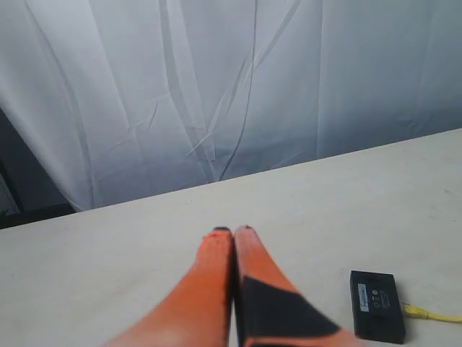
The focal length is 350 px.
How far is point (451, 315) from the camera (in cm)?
43.8
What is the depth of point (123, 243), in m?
0.587
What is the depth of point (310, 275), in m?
0.506
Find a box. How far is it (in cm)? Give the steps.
Position in the image: (375, 304)
Edges: (352, 310), (401, 305)
Apparent size = √((401 - 352)² + (310 - 305)²) = 49 px
True size ≈ 5.8 cm
Depth = focal length · true size / apparent size = 350 · 5.8 / 49 = 41.4 cm
